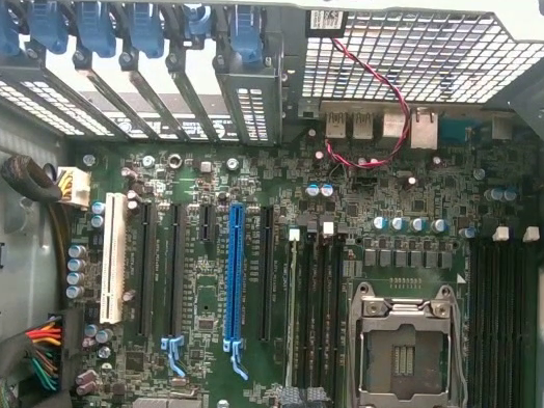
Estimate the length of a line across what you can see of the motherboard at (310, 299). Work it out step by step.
True size ≈ 31.1 cm
Opposite edges: (85, 313), (535, 286)
Size in pixels = √((535 - 85)² + (313 - 286)²) = 451 px
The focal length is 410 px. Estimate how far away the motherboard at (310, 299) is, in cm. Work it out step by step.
Depth = focal length · true size / size in pixels = 410 · 31.1 / 451 = 28.3 cm
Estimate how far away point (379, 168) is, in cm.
28.6
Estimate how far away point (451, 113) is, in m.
0.263
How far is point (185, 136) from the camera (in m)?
0.274
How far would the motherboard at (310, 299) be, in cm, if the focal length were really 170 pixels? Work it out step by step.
Depth = focal length · true size / size in pixels = 170 · 31.1 / 451 = 11.7 cm
